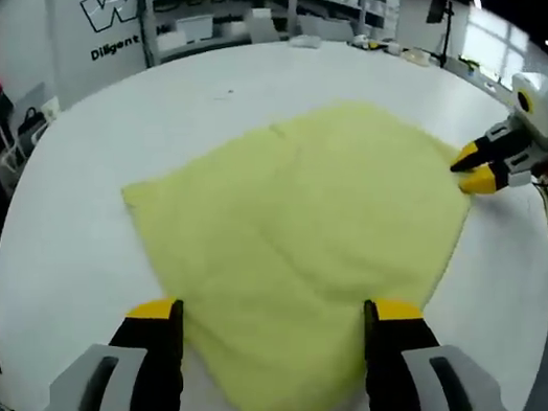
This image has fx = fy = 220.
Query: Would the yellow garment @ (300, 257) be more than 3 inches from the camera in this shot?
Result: Yes
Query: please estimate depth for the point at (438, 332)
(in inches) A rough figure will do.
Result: Somewhere near 4 inches.
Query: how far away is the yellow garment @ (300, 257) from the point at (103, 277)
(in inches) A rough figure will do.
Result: Estimated: 6 inches.
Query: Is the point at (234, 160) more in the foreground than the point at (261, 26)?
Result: Yes
